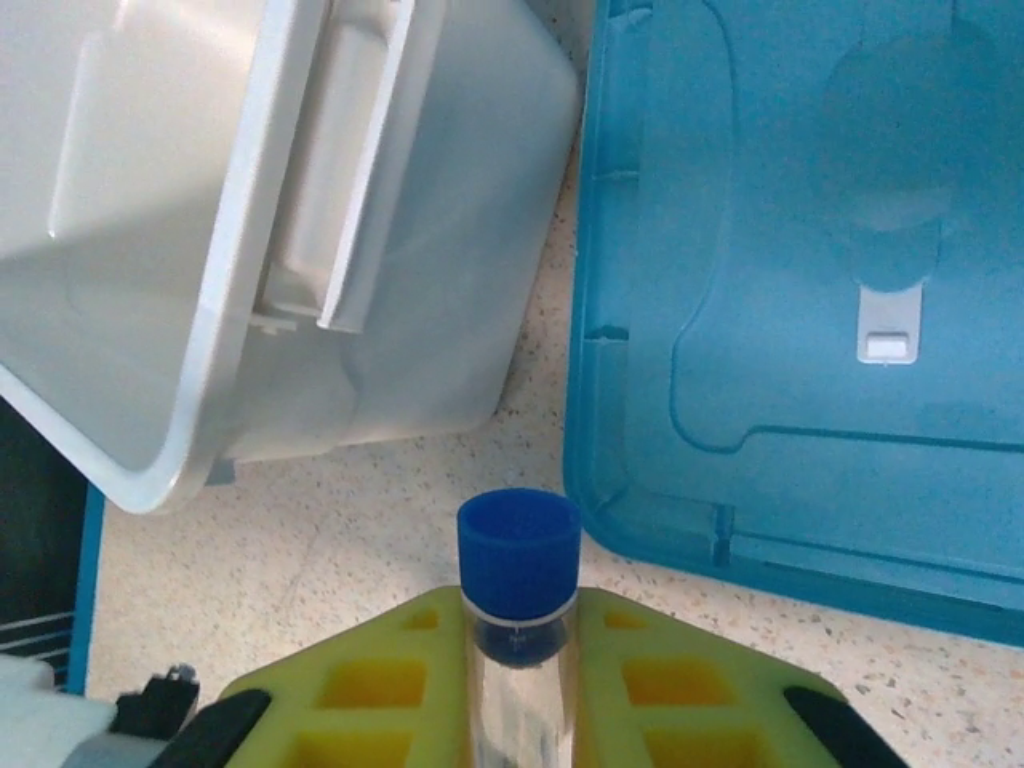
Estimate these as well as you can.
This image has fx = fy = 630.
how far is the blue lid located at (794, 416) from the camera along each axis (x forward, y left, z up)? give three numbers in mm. (235, -105, -10)
